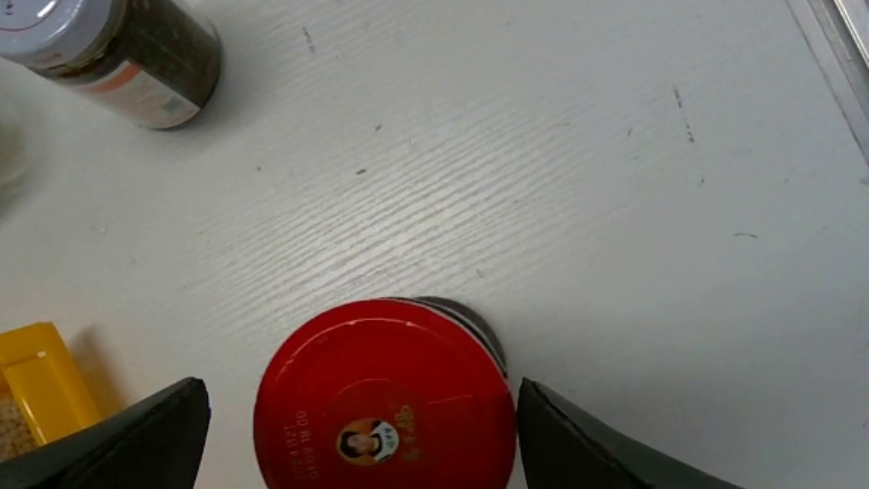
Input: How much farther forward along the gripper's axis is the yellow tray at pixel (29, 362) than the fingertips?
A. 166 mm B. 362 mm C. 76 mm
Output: C
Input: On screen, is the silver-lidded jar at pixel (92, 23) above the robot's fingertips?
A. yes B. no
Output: A
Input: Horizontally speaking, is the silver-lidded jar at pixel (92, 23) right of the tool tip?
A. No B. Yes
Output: A
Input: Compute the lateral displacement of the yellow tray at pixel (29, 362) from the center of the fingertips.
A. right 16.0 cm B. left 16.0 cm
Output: B
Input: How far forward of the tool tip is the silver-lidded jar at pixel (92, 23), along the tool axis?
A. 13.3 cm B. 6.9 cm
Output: A
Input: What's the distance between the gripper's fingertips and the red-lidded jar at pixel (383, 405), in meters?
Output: 0.009 m
